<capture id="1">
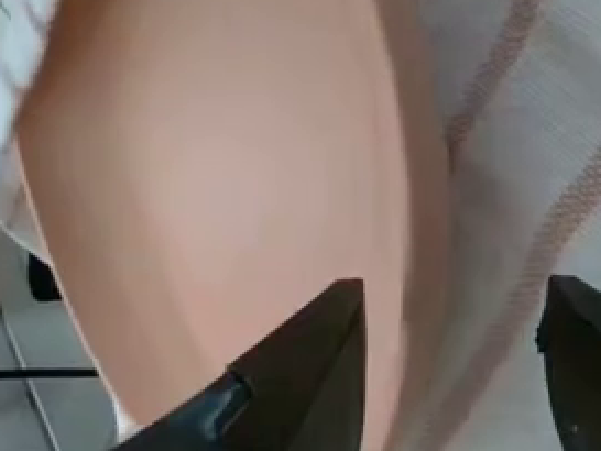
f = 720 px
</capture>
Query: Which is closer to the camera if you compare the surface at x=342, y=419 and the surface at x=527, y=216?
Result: The surface at x=342, y=419
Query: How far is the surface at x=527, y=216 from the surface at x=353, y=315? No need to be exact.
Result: 6 cm
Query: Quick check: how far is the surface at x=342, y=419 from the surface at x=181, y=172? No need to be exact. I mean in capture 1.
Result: 16 cm
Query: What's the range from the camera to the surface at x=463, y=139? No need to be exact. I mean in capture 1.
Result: 15 cm
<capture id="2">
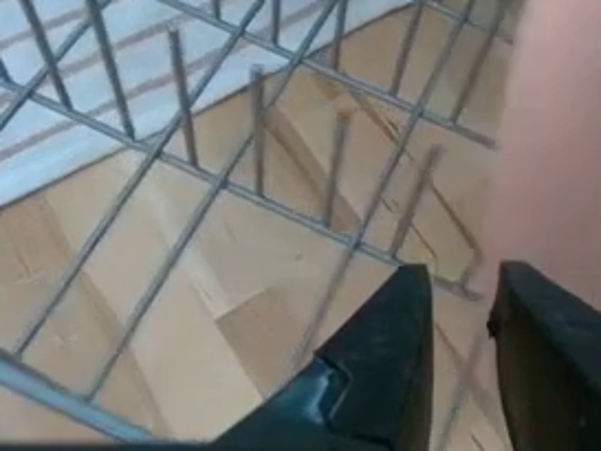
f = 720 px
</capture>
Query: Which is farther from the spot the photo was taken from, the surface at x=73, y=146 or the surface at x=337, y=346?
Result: The surface at x=73, y=146
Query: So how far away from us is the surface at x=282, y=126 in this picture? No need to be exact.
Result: 39 cm
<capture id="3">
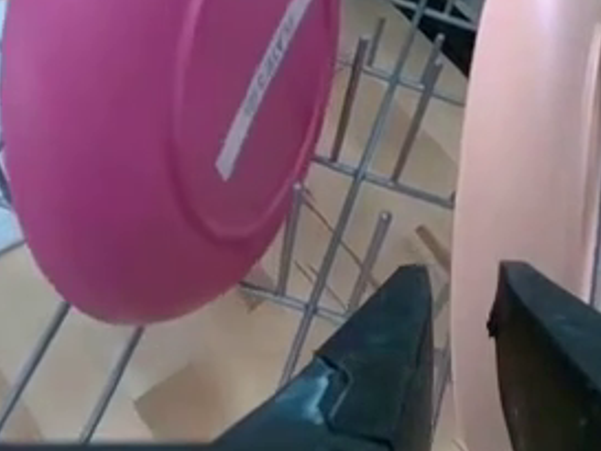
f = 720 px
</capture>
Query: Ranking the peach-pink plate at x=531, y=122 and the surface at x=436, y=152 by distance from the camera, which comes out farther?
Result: The surface at x=436, y=152
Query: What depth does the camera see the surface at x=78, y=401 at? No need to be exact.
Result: 34 cm
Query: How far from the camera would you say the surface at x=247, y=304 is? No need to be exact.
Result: 37 cm
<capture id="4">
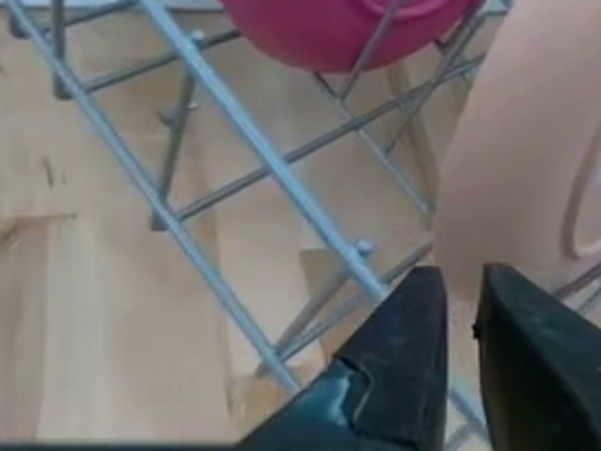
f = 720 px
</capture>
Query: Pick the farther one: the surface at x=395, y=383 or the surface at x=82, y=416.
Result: The surface at x=82, y=416
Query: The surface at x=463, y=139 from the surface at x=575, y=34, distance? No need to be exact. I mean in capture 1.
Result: 3 cm
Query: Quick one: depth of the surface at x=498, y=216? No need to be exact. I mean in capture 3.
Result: 16 cm
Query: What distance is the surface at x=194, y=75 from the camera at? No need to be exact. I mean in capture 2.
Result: 40 cm
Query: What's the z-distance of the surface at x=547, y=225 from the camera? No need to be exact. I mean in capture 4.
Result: 21 cm
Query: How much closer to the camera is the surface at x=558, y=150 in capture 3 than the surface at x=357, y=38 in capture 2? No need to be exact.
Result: 25 cm
